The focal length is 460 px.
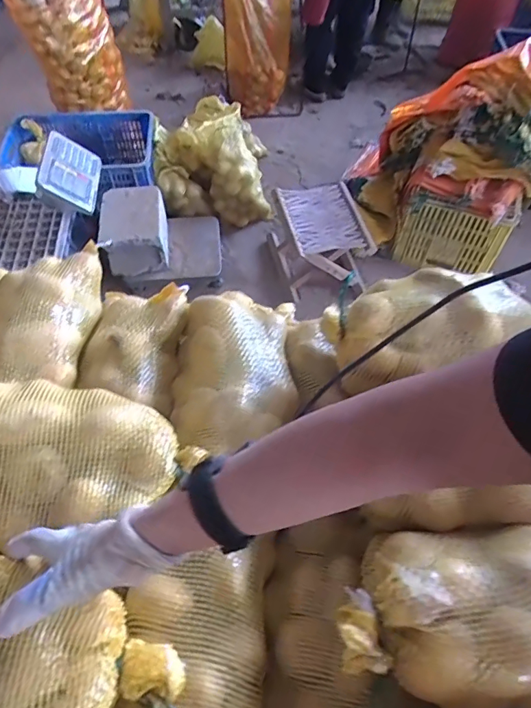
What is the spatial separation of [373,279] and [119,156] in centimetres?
118.4

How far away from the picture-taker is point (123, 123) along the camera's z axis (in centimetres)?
178.3

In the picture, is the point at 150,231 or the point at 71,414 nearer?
the point at 71,414

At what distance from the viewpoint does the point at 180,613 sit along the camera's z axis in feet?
1.555

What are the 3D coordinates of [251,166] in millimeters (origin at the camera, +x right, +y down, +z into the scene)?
(-53, -711, 1755)

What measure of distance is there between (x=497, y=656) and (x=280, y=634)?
0.224m

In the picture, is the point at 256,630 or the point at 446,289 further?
the point at 446,289

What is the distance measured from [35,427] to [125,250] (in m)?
1.050

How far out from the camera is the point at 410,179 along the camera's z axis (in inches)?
63.52

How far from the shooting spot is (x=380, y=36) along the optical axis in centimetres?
219.7

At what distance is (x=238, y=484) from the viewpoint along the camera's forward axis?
1.095 ft

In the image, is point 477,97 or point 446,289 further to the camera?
point 477,97

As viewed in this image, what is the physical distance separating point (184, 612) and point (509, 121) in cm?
154.9

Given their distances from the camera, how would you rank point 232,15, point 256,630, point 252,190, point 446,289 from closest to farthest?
1. point 256,630
2. point 446,289
3. point 252,190
4. point 232,15

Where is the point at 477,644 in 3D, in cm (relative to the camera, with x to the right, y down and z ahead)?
(18.0, 24.7, 39.4)

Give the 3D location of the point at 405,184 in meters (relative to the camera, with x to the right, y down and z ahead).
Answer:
(0.490, -0.594, 1.628)

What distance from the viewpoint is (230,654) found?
1.529 ft

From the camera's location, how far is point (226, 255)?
172.0cm

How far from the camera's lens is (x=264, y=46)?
2.036 meters

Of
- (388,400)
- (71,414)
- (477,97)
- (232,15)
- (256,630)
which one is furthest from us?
(232,15)

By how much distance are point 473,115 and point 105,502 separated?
1.507 metres

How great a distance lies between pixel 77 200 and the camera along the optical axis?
1.324 meters

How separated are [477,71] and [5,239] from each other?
1.500 meters
